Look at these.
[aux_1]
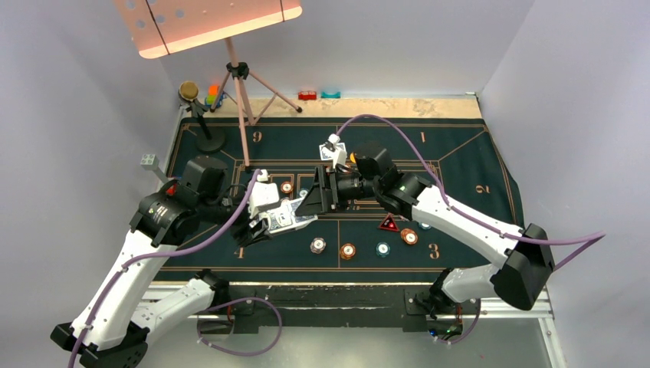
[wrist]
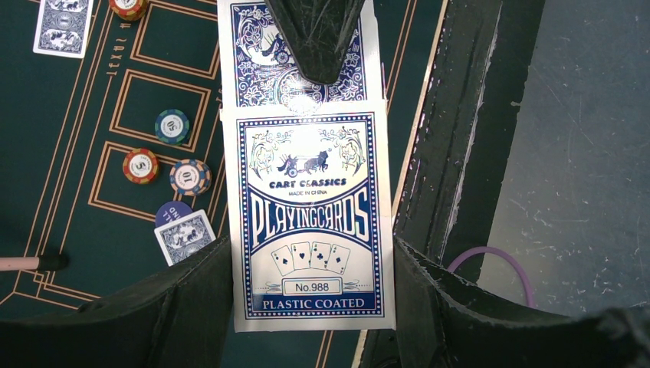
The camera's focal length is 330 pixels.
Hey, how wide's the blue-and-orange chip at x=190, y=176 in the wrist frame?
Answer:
about 4.6 centimeters
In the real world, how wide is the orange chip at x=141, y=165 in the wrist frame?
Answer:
about 4.3 centimeters
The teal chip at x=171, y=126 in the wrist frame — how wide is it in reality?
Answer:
about 4.1 centimeters
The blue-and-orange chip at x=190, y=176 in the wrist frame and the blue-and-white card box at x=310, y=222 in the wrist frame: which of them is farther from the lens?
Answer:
the blue-and-orange chip
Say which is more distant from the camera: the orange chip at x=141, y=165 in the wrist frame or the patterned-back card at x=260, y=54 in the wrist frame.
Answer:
the orange chip
